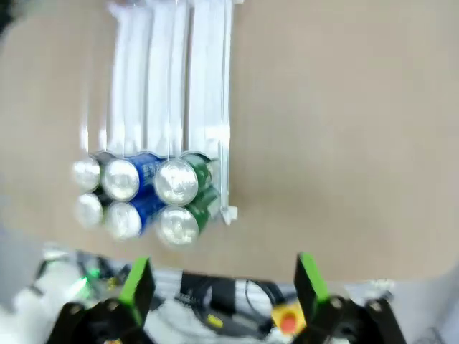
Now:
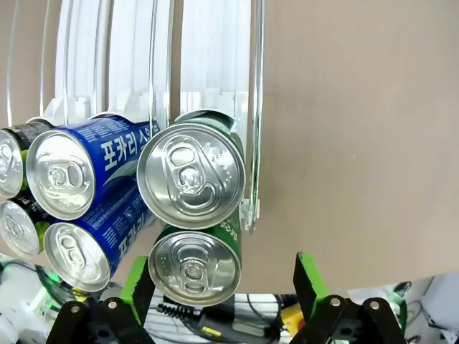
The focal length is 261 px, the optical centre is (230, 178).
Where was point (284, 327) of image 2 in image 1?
[275, 324]
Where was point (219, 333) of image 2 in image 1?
[221, 323]
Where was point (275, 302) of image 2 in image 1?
[268, 300]
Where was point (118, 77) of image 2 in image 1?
[153, 129]
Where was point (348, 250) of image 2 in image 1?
[304, 248]
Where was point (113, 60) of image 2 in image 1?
[150, 118]
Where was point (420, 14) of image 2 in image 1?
[358, 70]
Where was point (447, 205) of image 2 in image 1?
[394, 218]
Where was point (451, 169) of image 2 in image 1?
[393, 188]
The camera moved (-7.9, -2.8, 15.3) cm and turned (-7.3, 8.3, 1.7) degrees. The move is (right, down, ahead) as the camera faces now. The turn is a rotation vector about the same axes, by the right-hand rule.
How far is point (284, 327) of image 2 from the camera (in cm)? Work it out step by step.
Same point in image 1: (275, 324)
Lens distortion: too large to triangulate
Depth ≈ 49.1 cm
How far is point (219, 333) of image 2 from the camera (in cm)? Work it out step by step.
Same point in image 1: (221, 323)
Lens distortion: too large to triangulate
Depth ≈ 46.5 cm
